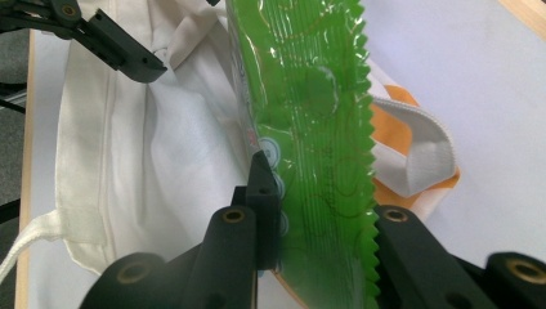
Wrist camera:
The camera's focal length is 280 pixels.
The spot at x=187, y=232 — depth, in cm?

That's 20.4 centimeters.

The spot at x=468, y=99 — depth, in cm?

25.0 centimeters.

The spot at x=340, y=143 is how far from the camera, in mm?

Looks like 66 millimeters.

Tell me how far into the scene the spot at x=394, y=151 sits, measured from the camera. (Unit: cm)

Estimated at 19.3 centimeters.

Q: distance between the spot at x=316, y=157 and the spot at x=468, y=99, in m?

Approximately 0.248 meters.

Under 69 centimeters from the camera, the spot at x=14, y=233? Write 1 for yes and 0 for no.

1

